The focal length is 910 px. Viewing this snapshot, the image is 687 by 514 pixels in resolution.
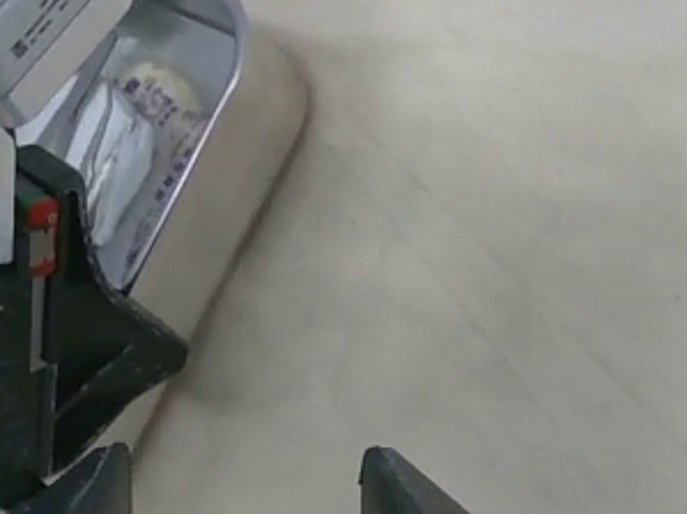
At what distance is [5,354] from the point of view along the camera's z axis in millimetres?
211

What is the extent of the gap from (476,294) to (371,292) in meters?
0.037

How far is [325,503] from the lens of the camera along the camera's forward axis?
29.8 cm

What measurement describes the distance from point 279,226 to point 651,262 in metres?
0.130

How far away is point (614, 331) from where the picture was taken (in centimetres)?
26.2

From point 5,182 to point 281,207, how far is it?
0.150 metres

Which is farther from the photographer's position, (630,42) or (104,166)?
(104,166)

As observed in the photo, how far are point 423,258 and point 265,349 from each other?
2.67 inches

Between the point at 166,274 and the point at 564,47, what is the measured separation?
5.85 inches

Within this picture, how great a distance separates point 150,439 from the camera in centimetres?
34.3

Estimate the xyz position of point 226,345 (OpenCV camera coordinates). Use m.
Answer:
(-0.044, 0.033, 0.332)

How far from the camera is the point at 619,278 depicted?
26.5 centimetres

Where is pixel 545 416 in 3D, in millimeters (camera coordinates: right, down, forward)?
(58, 47, 266)

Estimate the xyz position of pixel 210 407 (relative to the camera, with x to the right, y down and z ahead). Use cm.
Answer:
(-5.0, 5.6, 33.1)

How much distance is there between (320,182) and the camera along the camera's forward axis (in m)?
0.325

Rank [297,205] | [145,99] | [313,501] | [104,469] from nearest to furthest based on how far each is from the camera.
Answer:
[104,469] → [313,501] → [297,205] → [145,99]

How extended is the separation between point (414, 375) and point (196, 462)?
0.310ft

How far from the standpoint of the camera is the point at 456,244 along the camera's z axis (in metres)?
0.293

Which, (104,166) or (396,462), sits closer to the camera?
(396,462)

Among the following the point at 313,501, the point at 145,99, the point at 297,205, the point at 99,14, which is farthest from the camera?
the point at 145,99

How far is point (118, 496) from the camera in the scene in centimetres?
12.7

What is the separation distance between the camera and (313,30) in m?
0.340

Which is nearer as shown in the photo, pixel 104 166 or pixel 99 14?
pixel 99 14
